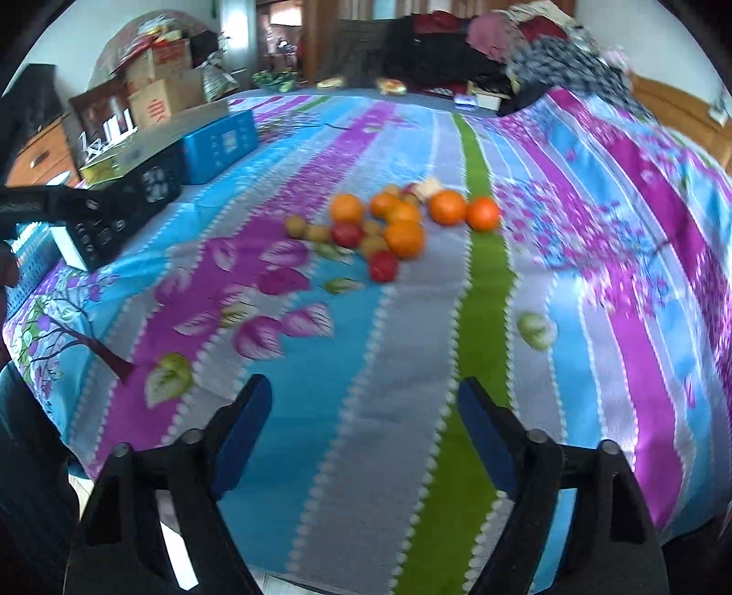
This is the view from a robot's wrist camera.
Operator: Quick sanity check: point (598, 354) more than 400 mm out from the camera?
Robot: no
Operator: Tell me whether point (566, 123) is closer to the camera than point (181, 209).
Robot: no
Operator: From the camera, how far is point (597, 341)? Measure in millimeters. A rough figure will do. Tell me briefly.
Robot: It's about 200 mm away.
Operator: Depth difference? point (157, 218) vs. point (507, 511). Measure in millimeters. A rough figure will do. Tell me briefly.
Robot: Close to 168 mm.
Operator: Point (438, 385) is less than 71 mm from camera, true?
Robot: no
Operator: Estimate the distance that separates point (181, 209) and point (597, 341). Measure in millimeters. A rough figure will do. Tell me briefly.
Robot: Just about 501 mm.
